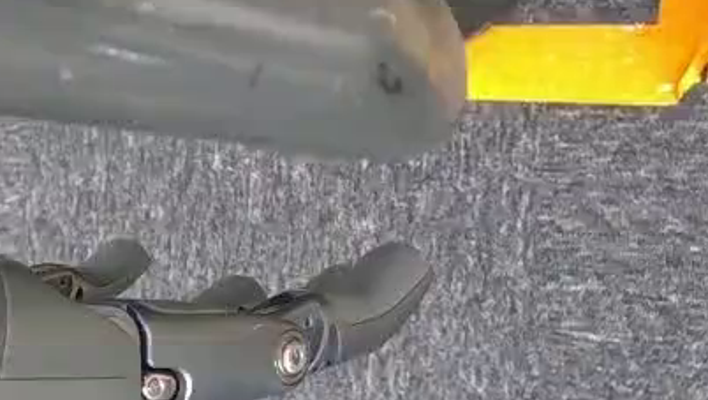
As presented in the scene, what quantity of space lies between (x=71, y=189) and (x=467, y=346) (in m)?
0.413

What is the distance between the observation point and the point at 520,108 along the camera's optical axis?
650 mm

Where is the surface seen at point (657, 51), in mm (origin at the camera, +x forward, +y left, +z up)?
(626, -228, 114)

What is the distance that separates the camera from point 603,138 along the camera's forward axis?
63.6cm

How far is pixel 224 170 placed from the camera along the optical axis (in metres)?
0.711

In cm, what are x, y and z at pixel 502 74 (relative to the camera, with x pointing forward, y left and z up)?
(65.3, -11.9, 10.3)

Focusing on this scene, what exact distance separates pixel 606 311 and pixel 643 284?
34mm

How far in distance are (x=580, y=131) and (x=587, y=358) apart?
18.0 cm

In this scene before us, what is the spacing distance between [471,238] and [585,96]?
0.144 metres

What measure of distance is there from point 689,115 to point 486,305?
0.211 meters

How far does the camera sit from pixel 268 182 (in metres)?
0.700

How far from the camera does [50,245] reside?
757mm

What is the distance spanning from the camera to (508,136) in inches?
25.68

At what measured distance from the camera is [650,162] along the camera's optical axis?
0.628 metres

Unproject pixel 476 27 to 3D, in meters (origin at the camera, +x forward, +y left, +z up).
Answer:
(0.645, -0.097, 0.142)

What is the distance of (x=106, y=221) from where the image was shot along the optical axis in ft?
2.426

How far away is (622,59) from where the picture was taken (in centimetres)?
63.2

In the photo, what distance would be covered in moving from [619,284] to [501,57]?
20.2cm
